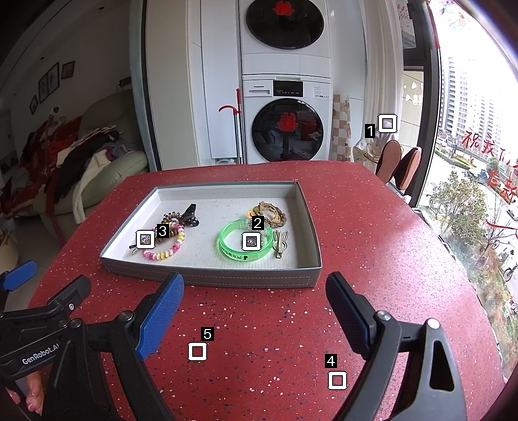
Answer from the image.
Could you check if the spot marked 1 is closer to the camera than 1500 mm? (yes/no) yes
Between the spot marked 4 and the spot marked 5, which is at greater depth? the spot marked 5
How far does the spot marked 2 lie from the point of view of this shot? 275 mm
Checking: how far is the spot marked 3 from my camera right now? 267 mm
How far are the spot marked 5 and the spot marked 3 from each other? 181 mm
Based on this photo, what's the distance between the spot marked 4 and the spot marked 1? 1158 mm
